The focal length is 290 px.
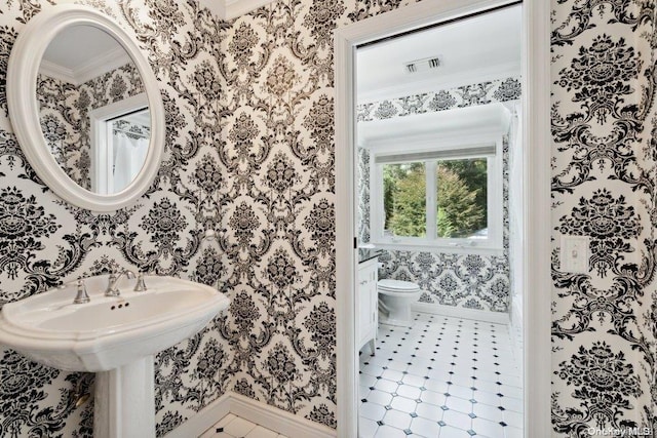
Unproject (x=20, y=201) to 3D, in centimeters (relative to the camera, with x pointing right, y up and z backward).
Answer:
(-115, 7, -109)

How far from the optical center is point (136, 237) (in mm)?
1442

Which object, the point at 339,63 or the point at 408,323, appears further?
the point at 408,323

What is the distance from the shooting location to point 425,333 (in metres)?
3.14

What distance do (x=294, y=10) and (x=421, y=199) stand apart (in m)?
2.93

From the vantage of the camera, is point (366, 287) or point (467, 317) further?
point (467, 317)

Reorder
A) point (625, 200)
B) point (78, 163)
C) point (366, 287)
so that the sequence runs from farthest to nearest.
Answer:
point (366, 287) > point (78, 163) > point (625, 200)

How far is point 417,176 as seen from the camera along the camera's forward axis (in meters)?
4.03

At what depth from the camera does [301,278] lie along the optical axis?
1.65 meters

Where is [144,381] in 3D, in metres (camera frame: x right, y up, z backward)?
(-0.75, -0.66, -1.18)

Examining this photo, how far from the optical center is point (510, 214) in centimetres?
322

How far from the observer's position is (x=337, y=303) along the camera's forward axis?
5.06ft

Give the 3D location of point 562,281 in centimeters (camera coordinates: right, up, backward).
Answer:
(91, -24, -114)

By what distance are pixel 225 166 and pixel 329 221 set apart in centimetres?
82

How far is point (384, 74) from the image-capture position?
121 inches

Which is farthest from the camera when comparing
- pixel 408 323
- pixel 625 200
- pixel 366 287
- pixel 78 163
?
pixel 408 323

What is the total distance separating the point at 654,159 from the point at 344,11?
4.66 feet

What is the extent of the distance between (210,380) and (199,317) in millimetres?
926

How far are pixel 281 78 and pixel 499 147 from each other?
2.88m

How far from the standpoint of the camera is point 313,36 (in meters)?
1.59

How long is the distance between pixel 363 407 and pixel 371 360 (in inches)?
25.3

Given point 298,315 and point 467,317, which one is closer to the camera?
point 298,315

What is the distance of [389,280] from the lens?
3703 mm
